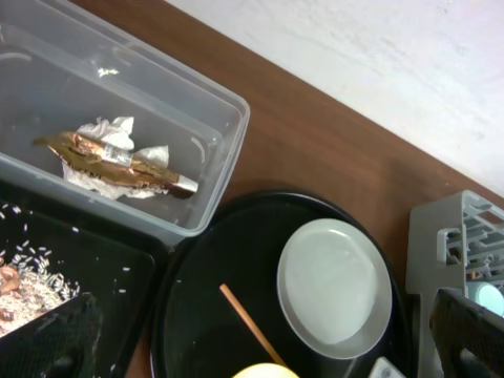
If I'm the end effector, what's the offset to the shallow black tray at (204, 342) from my fingertips in centimeters?
You'd move 7.7cm left, 26.1cm down and 20.6cm forward.

Along the gripper's pointing direction, how far is the fingertip plane from the white tissue at (111, 132) in centimeters?
30.0cm in the pointing direction.

Quick one: fingertip distance to the gold-brown wrapper in centimeters?
Close to 33.6cm.

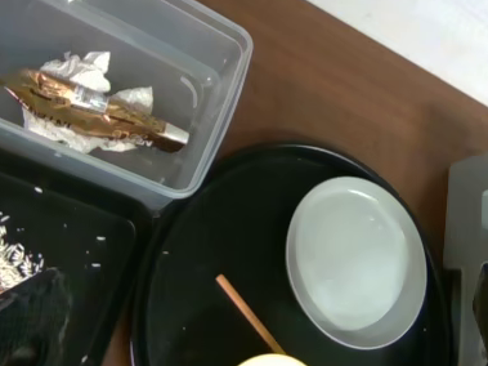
Along the gripper's pointing direction, how far is the fingertip plane from the wooden chopstick in centimeters?
24.3cm in the pointing direction.

Quick one: fingertip distance to the shallow black tray at (219, 236) in centimeters?
Close to 35.2cm.

